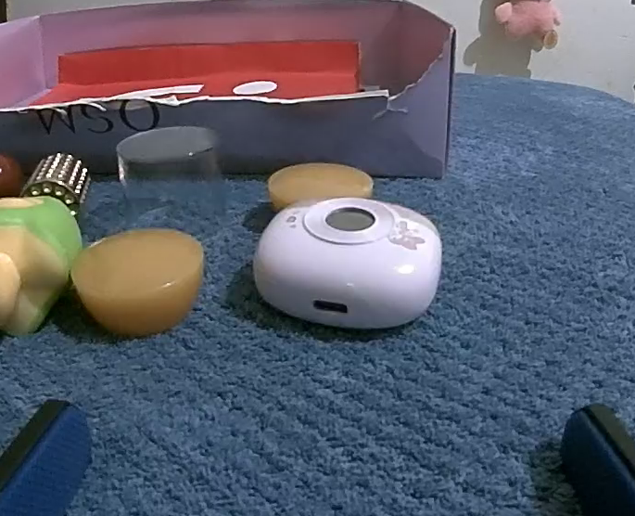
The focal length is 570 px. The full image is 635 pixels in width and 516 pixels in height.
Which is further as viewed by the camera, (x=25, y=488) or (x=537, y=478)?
(x=537, y=478)

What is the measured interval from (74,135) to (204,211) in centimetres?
9.0

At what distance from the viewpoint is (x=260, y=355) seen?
0.139m

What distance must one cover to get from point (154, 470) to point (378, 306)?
0.219 feet

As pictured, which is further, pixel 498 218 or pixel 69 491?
pixel 498 218

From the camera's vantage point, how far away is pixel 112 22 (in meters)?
0.422

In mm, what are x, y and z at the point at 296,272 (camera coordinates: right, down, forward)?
(-5, 4, 144)

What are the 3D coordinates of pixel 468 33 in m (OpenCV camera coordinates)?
(0.391, -0.580, 1.358)

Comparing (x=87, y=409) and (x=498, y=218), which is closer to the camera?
(x=87, y=409)

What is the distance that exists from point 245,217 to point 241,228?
10 mm

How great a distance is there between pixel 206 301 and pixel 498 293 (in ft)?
0.283

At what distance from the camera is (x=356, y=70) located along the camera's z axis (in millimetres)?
424

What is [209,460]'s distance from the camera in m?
0.109

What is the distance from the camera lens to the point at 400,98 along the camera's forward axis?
22.6cm

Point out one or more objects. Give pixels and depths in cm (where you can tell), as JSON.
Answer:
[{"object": "flat disc", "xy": [321, 187]}, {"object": "dome", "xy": [137, 279], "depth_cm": 14.1}]

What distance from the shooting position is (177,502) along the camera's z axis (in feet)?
0.323

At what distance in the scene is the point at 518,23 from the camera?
123.7cm

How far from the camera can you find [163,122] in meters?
0.232
